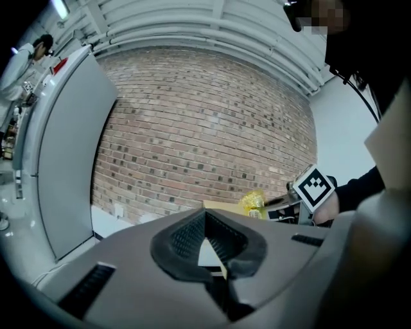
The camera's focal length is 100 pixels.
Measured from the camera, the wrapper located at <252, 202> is 22.5cm away.
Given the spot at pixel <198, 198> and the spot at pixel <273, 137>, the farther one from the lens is the spot at pixel <273, 137>.
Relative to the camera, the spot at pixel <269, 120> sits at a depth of 86.9cm.
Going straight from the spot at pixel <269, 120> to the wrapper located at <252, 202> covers 102.1cm.
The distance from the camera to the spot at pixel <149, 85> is 73.6cm.
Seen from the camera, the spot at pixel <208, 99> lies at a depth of 79.5cm.
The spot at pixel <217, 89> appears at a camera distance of 81.7cm.
